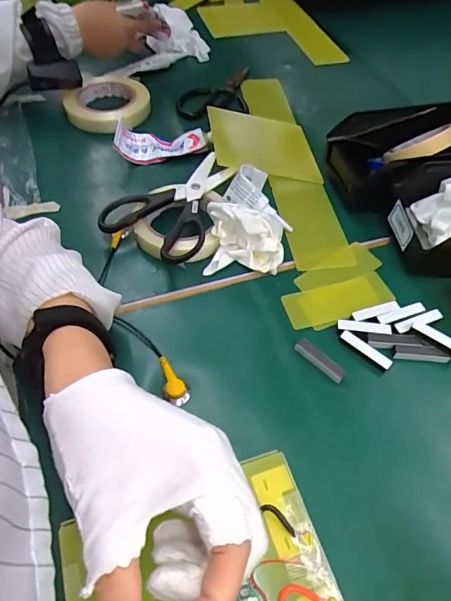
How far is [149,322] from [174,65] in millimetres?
555

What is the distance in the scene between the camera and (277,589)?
0.794 ft

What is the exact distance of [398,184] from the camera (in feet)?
1.607

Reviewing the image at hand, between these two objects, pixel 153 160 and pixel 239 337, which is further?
pixel 153 160

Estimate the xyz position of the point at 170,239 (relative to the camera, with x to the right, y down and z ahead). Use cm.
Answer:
(-6.1, -6.7, 48.1)

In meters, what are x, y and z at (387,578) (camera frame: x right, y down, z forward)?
(0.118, 0.203, 0.321)

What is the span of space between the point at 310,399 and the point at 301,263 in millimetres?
155

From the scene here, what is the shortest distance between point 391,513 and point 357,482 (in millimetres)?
32

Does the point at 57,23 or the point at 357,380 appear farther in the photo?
the point at 57,23

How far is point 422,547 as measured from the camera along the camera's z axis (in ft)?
1.095

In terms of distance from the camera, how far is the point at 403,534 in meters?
0.339

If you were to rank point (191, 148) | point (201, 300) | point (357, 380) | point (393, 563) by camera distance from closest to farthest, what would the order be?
point (393, 563) → point (357, 380) → point (201, 300) → point (191, 148)

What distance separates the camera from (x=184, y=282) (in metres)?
0.471

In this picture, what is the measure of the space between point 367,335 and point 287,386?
0.092 meters

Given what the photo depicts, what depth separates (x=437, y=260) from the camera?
45.6cm

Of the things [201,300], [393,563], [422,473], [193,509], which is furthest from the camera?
[201,300]

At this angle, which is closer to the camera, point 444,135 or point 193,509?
point 193,509

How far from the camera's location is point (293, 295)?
452 mm

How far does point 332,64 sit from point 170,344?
2.235ft

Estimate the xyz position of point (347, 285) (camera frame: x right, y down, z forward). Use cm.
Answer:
(12.9, -1.5, 46.2)

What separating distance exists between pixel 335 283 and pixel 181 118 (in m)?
0.380

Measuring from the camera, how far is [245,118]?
2.090 ft

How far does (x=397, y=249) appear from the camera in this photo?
488mm
